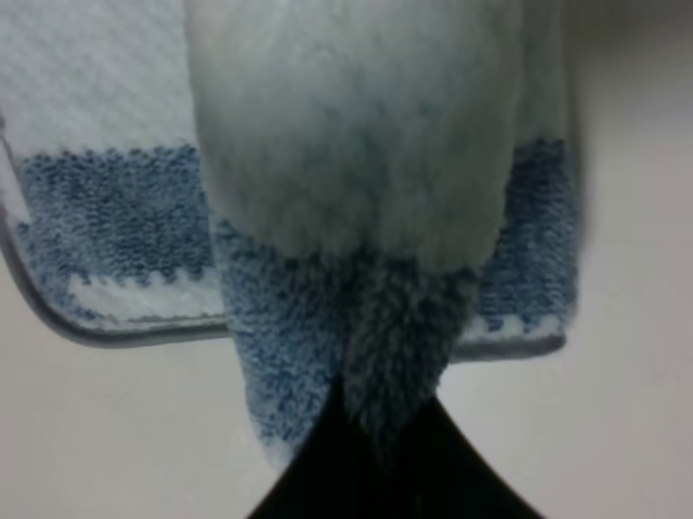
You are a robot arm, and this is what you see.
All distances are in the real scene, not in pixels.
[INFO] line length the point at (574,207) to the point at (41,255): 7.1 inches
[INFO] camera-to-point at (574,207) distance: 7.7 inches
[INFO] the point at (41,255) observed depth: 9.3 inches
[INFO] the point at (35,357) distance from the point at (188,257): 3.7 inches
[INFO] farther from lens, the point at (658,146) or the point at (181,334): the point at (181,334)
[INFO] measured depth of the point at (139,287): 9.0 inches
